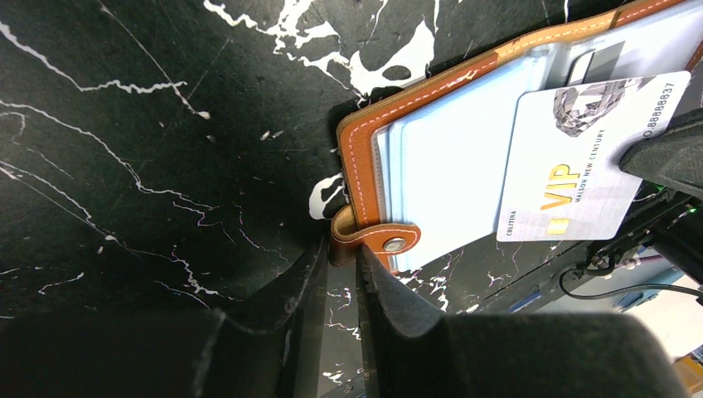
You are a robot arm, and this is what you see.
Of the spot at [566, 150] and the spot at [386, 121], is the latter farther from the camera? True or false?
false
Of the spot at [207, 254] and the spot at [249, 43], is the latter farther from the camera? True or false?
false
Of the spot at [672, 232] and the spot at [201, 253], is the latter farther from the camera? True or false?
false
Can you estimate how far the spot at [672, 232] is from the spot at [207, 254]?
41.9 cm
Report the depth value at the spot at [462, 92].
11.3 cm
